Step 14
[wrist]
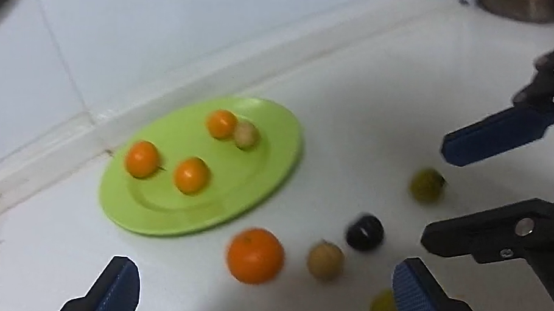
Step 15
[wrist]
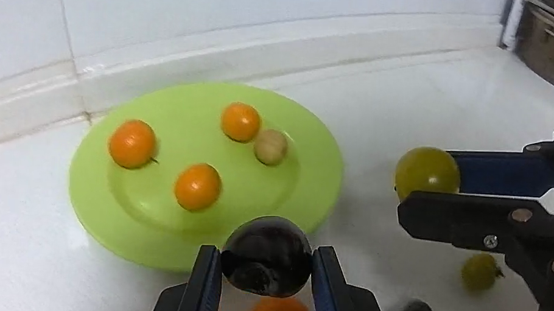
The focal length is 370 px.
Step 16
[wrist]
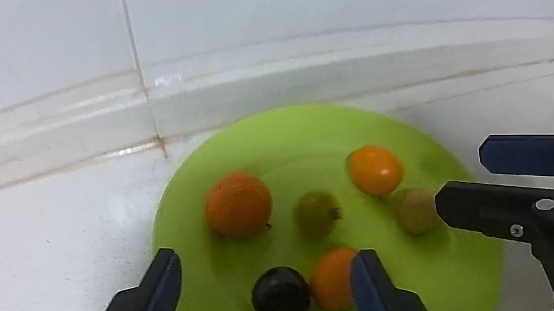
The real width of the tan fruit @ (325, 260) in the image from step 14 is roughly 1.0 inches.
